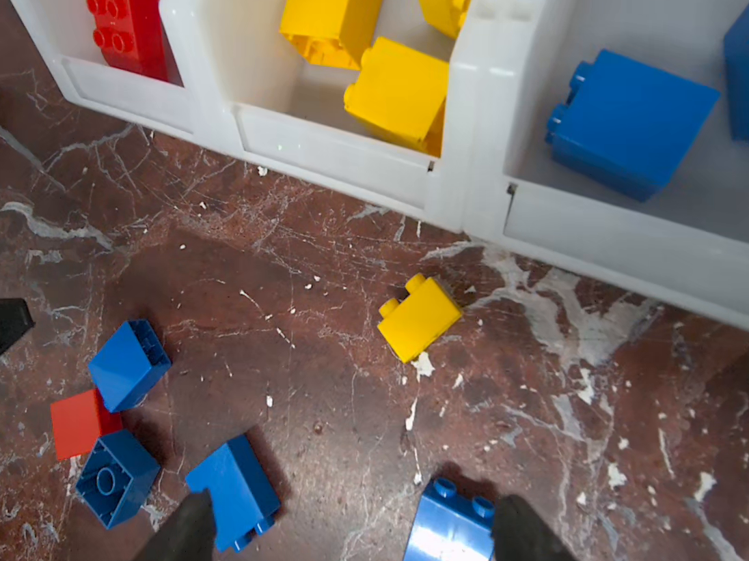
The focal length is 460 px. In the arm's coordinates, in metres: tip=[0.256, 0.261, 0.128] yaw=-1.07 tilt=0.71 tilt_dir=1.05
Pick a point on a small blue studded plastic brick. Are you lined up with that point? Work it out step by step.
Small blue studded plastic brick: at (447, 553)
Where the gripper would land if lowered vertically: (453, 405)
Offset right in the picture: about -0.002 m
Offset up in the picture: about -0.051 m
Picture right, in the arm's axes = (cos(yaw), sin(yaw)) = (cos(-1.07), sin(-1.07)) = (0.480, -0.877)
Picture up, in the arm's axes = (-sin(yaw), cos(yaw)) = (0.877, 0.480)
Move = offset right * picture right + offset up * picture up = -0.002 * (0.480, -0.877) + (-0.051) * (0.877, 0.480) = (-0.046, -0.023) m
Goal = tip + move = (0.256, 0.261) + (-0.046, -0.023) = (0.210, 0.238) m
Length of the move = sqrt((-0.046)^2 + (-0.023)^2) = 0.051 m
Lined up (within 0.02 m)? 0.051 >= 0.02, so no
